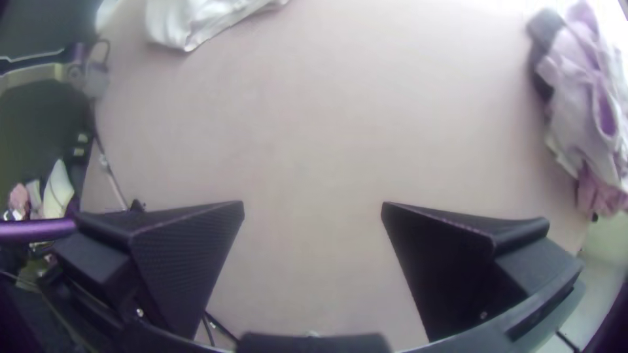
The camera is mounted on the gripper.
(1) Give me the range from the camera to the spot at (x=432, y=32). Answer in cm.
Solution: 20.7
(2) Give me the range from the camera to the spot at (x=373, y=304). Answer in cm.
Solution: 19.8
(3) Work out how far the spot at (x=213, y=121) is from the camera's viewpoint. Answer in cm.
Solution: 25.0
